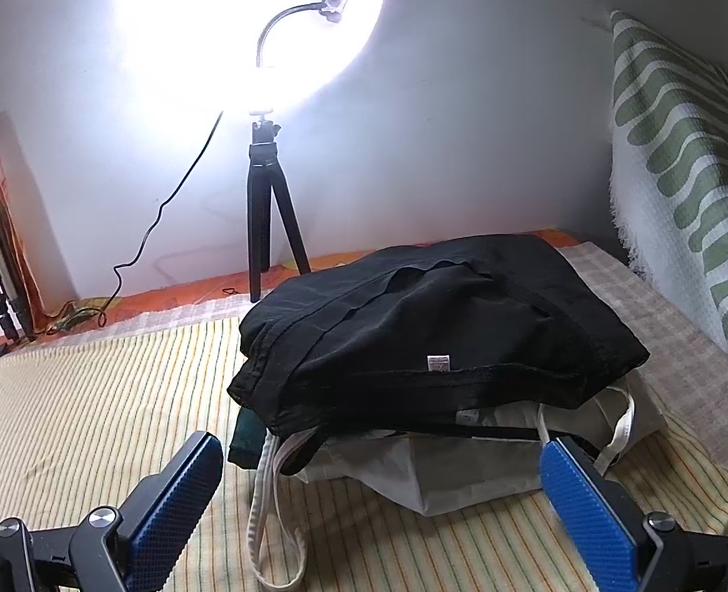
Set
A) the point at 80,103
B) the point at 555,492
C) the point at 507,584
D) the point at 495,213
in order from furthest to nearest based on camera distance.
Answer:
the point at 495,213 > the point at 80,103 > the point at 507,584 > the point at 555,492

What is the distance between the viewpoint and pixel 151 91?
39.9cm

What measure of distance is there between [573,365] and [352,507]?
0.180m

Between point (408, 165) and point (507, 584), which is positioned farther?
point (408, 165)

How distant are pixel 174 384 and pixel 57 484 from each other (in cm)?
17.3

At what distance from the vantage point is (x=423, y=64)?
0.442 m

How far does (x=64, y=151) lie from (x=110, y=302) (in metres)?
0.247

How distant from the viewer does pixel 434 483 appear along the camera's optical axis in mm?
223

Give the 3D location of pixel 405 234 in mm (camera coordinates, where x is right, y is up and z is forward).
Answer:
(62, 92, 568)

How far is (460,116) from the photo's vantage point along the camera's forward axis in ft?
1.603

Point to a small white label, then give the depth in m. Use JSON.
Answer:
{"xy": [438, 362], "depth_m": 0.226}

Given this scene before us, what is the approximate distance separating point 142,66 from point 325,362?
0.467m

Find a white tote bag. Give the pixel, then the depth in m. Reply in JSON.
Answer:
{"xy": [438, 470], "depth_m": 0.226}

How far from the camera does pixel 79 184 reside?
0.425 m

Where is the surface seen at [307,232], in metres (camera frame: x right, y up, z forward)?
(-0.080, 0.090, 0.538)

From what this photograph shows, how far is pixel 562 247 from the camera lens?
0.530 meters

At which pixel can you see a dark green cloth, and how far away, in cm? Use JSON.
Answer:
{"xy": [244, 443], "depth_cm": 23.4}

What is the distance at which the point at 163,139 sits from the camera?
1.431 ft

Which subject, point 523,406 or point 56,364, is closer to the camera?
point 523,406

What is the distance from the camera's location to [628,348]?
0.715 ft
